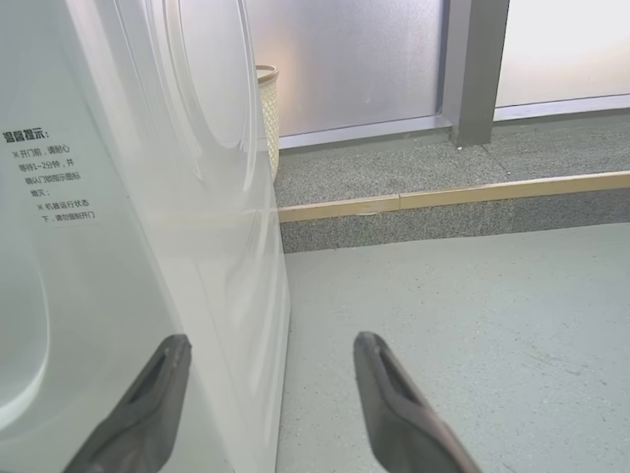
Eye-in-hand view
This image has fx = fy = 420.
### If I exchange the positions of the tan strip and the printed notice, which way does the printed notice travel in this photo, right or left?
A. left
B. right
B. right

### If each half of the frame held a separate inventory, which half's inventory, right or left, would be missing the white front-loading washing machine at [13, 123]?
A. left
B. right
B. right

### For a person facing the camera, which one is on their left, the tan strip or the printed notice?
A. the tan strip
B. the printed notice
A. the tan strip

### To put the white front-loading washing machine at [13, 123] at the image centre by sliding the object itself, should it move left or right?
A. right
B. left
A. right

